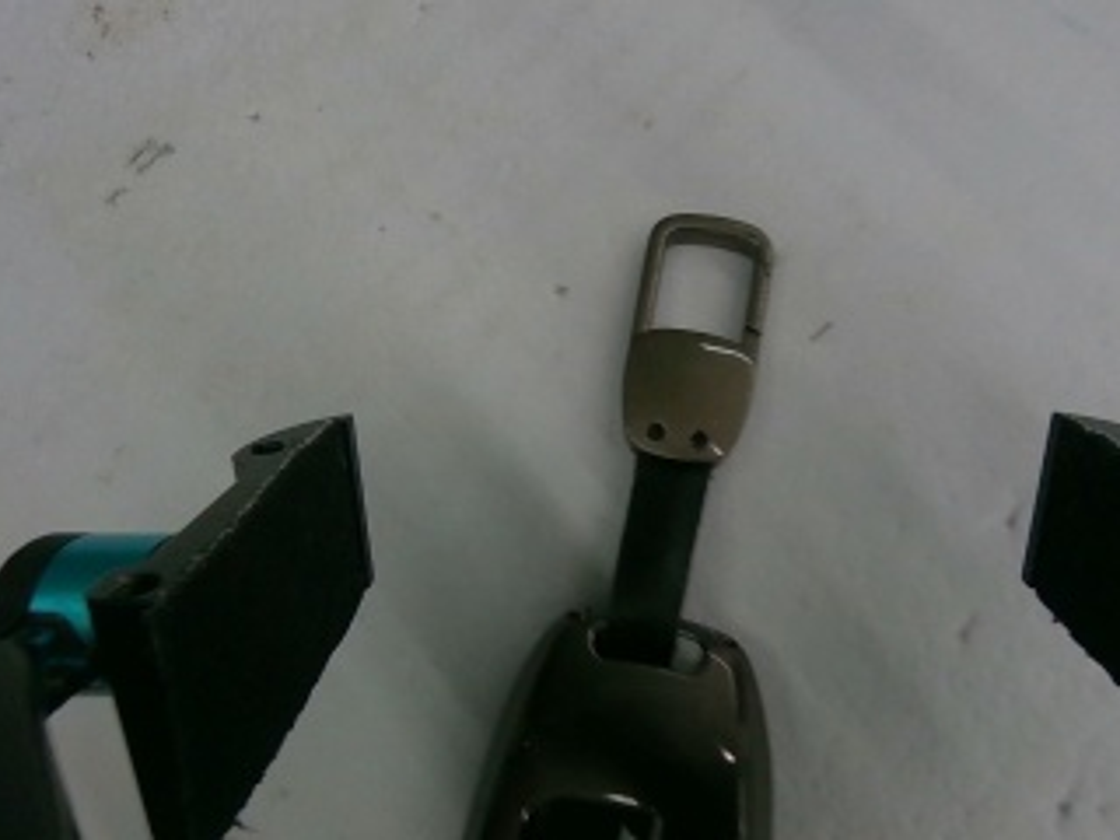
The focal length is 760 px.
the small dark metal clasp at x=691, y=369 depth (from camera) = 12cm
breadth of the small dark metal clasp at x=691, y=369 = 2cm
